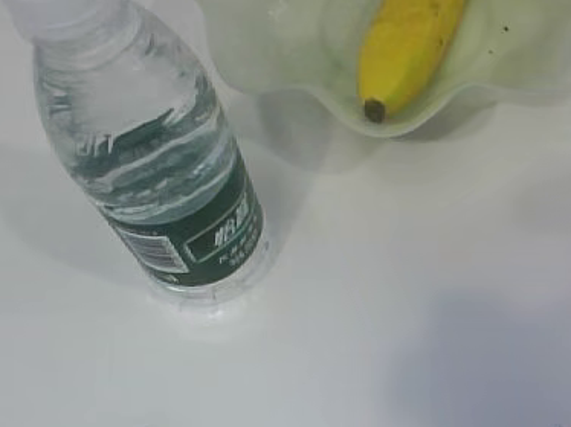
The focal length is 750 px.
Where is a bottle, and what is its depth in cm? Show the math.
Pixel: (148, 145)
Edges: (52, 145), (208, 78)
Apparent span = √((208 − 52)² + (145 − 78)²) = 170 px
Real span ≈ 5.5 cm
Distance = focal length × real span / apparent span = 750 × 5.5 / 170 = 24.3 cm
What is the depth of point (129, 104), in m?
0.232
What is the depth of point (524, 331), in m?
0.328
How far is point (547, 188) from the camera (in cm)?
35.8
